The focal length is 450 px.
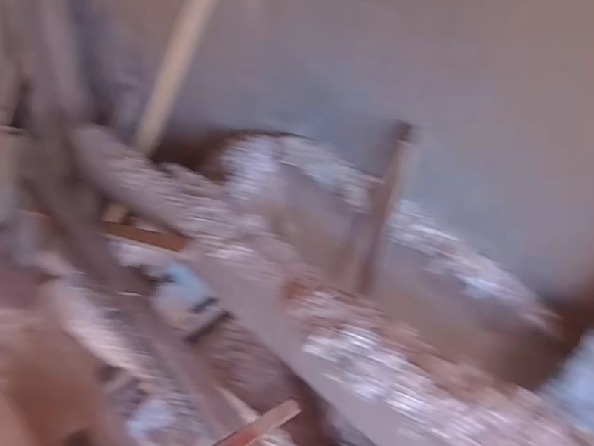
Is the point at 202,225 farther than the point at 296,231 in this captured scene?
No

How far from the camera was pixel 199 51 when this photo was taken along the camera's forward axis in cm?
90.1

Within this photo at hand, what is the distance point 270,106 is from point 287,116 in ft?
0.138

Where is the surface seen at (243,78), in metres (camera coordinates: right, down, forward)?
(-0.110, -0.296, 0.927)

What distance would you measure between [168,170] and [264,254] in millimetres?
356

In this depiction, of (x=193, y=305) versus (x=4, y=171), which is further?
(x=4, y=171)

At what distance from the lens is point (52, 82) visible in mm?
1228

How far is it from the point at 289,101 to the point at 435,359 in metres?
0.602

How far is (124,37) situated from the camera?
124.3 cm

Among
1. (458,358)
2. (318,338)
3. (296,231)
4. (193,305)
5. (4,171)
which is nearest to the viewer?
(318,338)

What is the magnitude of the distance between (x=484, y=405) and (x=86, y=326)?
27.14 inches

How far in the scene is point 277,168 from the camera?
3.474 ft

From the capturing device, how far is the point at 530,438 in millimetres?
540

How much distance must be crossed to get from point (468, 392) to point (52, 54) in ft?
4.136

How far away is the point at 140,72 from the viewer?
129.1 centimetres

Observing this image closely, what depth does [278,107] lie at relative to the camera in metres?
0.964

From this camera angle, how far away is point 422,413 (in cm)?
56.2

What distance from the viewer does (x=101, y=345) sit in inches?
33.55

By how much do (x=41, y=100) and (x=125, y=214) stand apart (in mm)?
408

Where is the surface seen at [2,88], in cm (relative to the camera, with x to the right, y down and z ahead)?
(-89.3, -40.9, 135.8)

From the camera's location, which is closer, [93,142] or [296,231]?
[93,142]

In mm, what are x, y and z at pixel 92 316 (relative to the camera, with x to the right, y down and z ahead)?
(-388, 177, 846)

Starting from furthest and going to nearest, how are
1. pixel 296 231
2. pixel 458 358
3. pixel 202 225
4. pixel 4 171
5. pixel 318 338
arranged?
pixel 4 171 > pixel 296 231 > pixel 458 358 > pixel 202 225 > pixel 318 338
